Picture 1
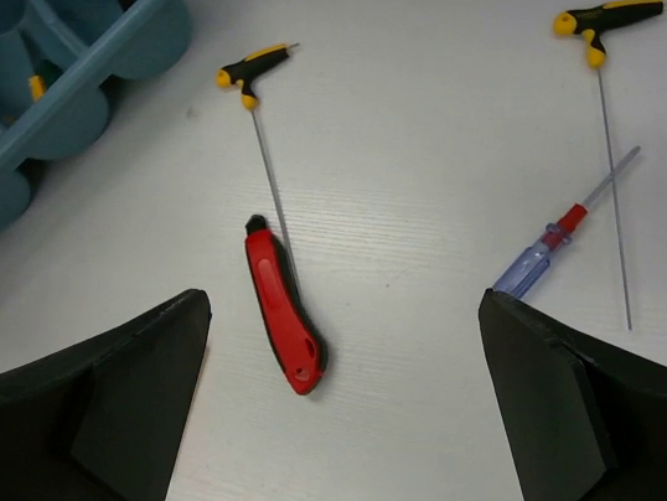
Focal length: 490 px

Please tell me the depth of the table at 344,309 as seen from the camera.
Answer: Approx. 39.5 cm
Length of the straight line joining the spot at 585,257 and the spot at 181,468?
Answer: Approx. 35.9 cm
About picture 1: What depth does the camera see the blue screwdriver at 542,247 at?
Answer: Approx. 34.5 cm
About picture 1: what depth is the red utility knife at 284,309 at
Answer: Approx. 39.0 cm
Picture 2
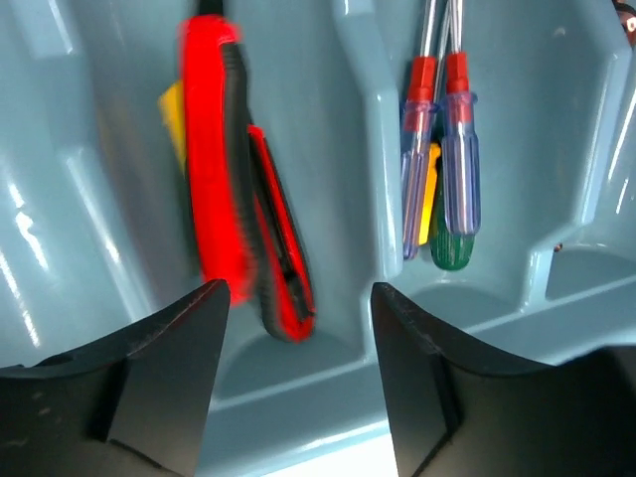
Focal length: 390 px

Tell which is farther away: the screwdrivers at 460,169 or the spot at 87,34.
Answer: The screwdrivers at 460,169
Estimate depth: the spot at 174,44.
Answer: Approx. 17.9 cm
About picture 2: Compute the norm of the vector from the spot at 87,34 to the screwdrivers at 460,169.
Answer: Approx. 19.8 cm
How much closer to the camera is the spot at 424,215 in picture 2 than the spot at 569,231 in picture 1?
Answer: 9.2 cm
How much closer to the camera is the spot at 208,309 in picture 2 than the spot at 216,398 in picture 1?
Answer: 29.1 cm
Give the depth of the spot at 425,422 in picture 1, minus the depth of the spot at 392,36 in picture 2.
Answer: 14.6 cm
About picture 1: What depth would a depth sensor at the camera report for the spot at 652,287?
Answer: Approx. 32.7 cm
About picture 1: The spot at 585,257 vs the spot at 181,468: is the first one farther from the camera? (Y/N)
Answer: N
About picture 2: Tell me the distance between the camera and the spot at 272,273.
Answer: Approx. 22.9 cm
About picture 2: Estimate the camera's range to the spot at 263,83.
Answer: Approx. 19.3 cm
